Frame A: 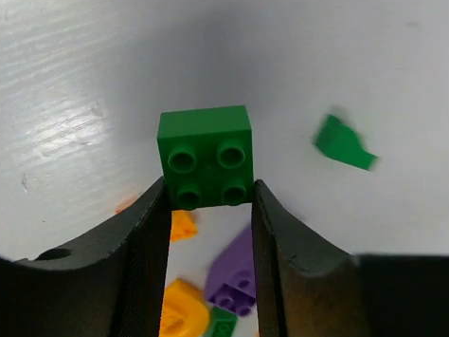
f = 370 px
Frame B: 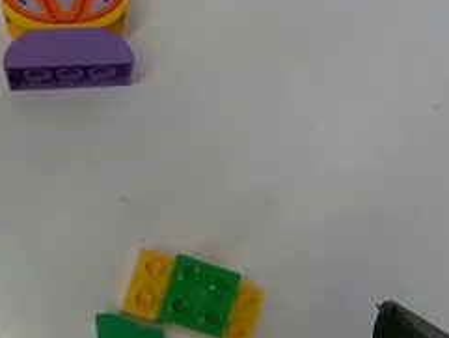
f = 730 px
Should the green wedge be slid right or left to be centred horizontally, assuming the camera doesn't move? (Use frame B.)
Right.
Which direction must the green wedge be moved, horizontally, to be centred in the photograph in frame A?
Left.
